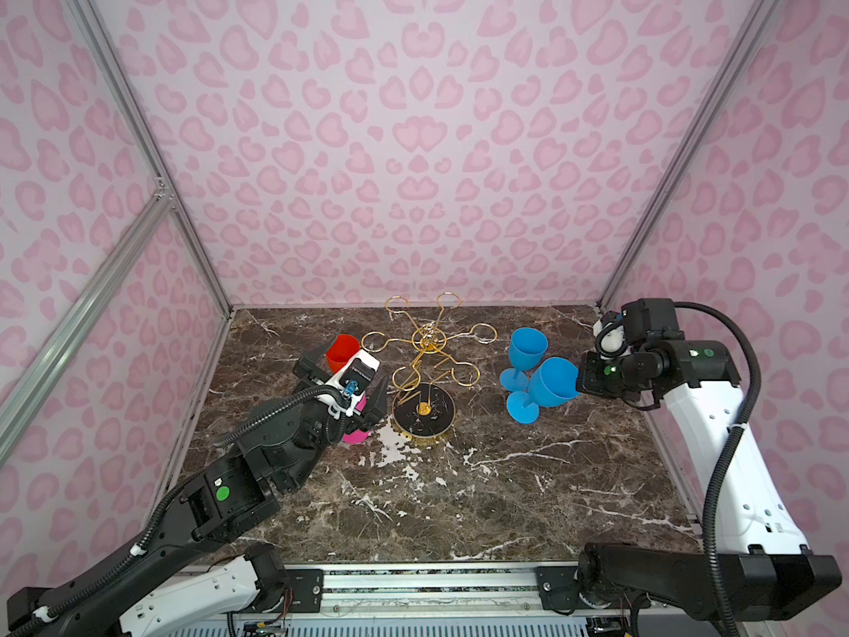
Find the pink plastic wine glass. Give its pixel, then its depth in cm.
(357, 437), 95.1 cm
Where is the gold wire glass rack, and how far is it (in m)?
(421, 408), 0.967 m
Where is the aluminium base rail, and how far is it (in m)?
(356, 601), 0.739 m
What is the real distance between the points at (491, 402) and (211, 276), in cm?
85.8
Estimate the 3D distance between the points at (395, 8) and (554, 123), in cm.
40.2
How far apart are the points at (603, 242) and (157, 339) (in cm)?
118.3
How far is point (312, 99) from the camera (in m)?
0.835
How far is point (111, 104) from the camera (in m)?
0.785
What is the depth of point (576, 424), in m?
0.971
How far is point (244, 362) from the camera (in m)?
1.106
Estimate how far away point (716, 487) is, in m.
0.399
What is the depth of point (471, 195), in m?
0.996
